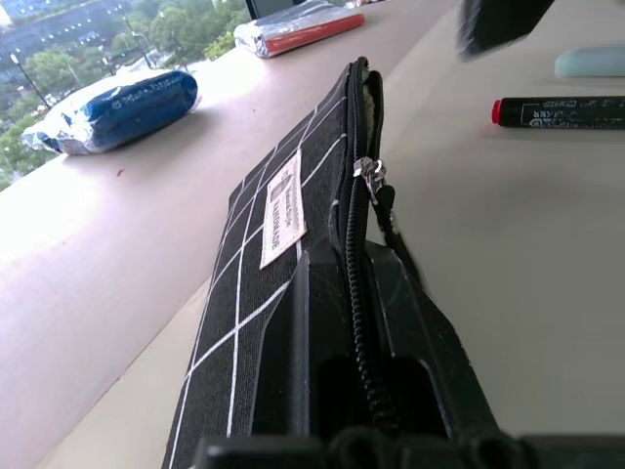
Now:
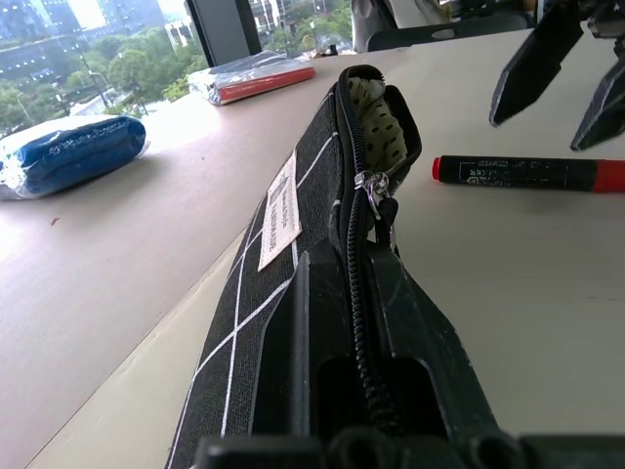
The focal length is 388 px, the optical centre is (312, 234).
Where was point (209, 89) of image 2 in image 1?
[256, 41]
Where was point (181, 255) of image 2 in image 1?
hidden
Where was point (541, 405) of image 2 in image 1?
[604, 334]
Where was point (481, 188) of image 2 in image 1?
[546, 130]
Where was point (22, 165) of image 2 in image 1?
[89, 120]
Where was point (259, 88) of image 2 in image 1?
[306, 38]
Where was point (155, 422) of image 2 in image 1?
hidden
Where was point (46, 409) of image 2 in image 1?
[133, 331]
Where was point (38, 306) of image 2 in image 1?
[115, 246]
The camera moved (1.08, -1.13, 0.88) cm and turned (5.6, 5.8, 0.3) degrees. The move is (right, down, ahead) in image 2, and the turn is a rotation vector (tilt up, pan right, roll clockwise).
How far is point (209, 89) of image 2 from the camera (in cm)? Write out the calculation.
In image 1: (256, 41)
Lens distortion: small
Without the rotation = (256, 41) rotated by (-5.6, -5.8, -0.3) degrees = (218, 83)
Parallax in x = 218 - 209 = 9 px, too small to triangulate
Estimated depth ~ 59.8 cm
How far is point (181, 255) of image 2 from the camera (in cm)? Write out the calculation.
In image 1: hidden, so can't triangulate
Estimated depth ~ 26.8 cm
